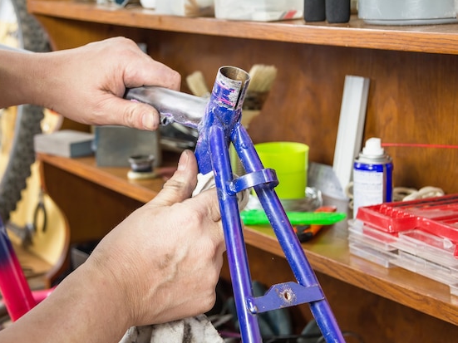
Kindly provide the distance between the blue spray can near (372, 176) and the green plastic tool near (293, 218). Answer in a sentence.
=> It's about 14 centimetres.
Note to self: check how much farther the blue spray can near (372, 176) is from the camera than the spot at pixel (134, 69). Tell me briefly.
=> 30 centimetres, approximately.
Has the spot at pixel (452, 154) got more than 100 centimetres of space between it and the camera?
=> yes
